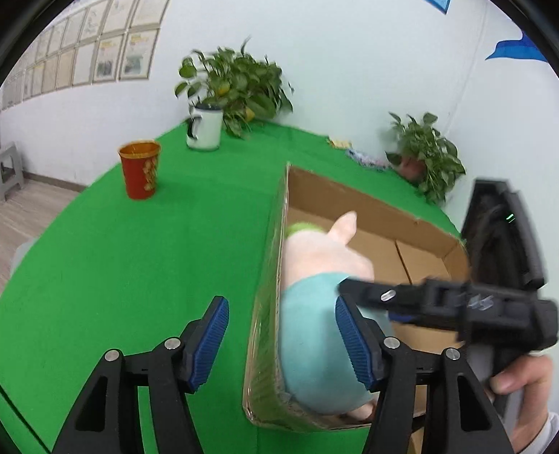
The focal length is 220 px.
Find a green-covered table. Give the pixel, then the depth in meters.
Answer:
(137, 250), 0.246 meters

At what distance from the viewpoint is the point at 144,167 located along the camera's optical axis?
0.976 ft

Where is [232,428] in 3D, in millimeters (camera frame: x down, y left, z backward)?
(173, 42, -129)

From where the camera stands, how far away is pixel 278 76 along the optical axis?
86.0 centimetres

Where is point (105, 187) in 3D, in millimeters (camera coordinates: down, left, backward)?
(-82, 330, -320)

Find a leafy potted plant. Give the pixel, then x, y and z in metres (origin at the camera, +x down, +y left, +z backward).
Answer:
(238, 88), at (-0.519, 0.151, -0.702)

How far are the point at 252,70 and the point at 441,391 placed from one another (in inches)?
38.47

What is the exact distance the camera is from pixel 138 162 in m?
0.285

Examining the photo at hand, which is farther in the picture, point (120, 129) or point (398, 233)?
point (120, 129)

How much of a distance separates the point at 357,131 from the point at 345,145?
143 mm

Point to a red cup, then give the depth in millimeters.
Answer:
(139,169), 295 millimeters

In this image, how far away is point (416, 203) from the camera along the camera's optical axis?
0.759 metres

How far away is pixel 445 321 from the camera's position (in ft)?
0.261

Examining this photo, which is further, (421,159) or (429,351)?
(421,159)

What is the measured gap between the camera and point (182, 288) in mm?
229

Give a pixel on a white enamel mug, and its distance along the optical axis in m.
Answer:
(204, 126), 0.505 m

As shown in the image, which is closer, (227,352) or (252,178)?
(227,352)

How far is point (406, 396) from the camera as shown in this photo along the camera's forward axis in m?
0.042

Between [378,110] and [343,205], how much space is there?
882 mm

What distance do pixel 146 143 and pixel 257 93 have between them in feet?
1.820

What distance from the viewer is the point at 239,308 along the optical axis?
0.233m
